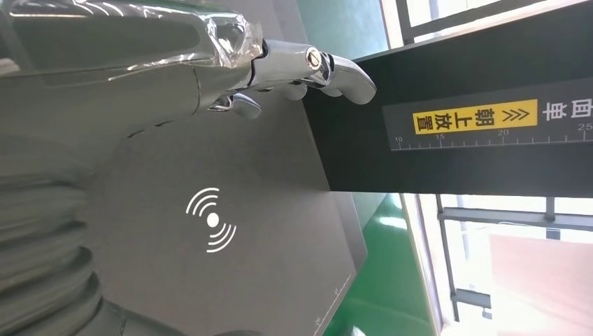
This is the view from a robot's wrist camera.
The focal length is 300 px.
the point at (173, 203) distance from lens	17.2 cm
